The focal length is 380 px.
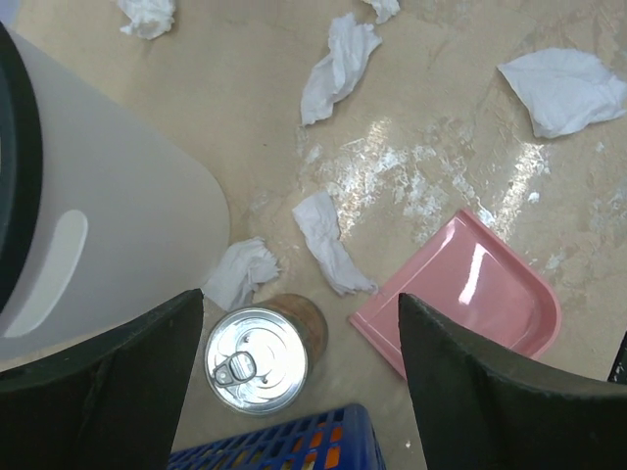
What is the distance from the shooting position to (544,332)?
31.3cm

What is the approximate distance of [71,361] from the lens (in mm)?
80

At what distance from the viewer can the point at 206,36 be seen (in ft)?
1.298

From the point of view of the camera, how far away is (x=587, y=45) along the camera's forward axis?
1.112 ft

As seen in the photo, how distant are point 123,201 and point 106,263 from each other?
3.4 centimetres

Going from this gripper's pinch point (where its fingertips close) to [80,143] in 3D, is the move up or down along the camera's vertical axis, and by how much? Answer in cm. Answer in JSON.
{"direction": "up", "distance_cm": 6.7}

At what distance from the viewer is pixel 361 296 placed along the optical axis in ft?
1.168

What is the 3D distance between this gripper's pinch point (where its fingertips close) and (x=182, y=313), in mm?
43

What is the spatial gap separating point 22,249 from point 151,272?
0.116m

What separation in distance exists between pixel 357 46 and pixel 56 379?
0.351m

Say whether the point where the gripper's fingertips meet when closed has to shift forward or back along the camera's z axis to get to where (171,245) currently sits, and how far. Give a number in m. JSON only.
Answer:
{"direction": "forward", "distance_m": 0.119}

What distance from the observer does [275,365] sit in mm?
257

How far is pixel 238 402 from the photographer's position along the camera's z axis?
0.257m

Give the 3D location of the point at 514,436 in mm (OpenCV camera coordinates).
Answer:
(32, 32, 61)

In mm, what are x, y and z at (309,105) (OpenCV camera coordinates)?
(-10, -128, 369)

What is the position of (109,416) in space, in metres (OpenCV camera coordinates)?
(-0.046, 0.039, 0.082)

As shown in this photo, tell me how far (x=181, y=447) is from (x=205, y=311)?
0.445 ft

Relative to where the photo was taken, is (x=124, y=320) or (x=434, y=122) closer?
(x=124, y=320)

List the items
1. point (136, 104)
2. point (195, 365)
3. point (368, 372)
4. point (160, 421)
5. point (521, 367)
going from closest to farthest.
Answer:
point (521, 367) → point (160, 421) → point (368, 372) → point (195, 365) → point (136, 104)

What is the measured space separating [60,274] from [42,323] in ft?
0.101

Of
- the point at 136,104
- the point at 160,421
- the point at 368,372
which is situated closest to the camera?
the point at 160,421

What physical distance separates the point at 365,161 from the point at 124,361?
1.005 ft

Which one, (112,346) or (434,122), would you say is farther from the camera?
(434,122)

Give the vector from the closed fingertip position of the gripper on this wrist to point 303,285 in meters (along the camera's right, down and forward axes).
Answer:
(-0.008, 0.021, 0.216)

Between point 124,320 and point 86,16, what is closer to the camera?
point 124,320

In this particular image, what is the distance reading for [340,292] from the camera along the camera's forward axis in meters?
0.352

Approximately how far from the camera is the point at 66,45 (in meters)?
0.421
